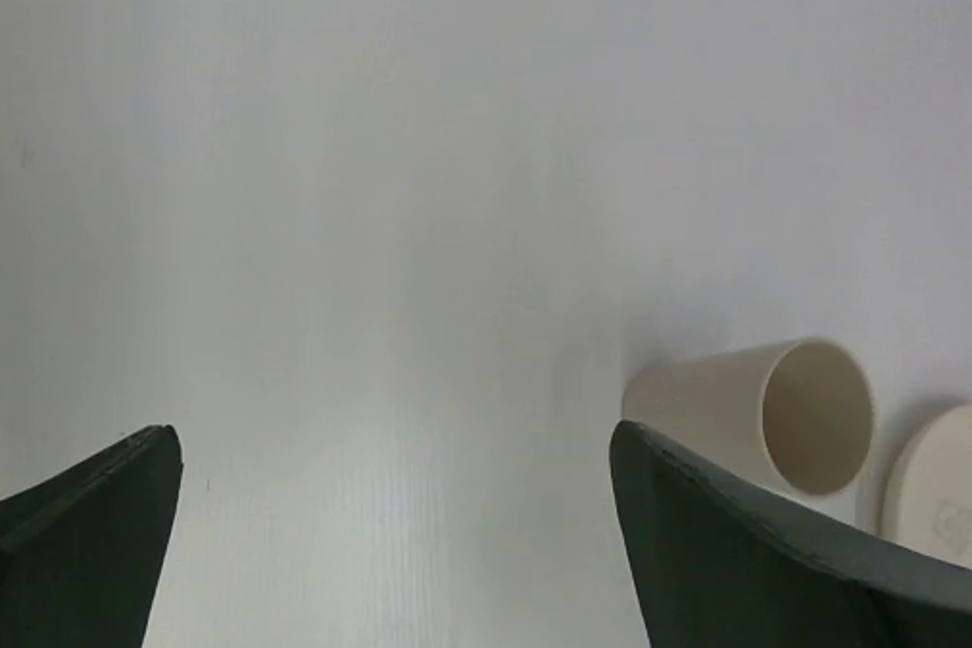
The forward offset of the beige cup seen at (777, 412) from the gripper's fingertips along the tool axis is 18.2 cm.
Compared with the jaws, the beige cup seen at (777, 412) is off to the right.
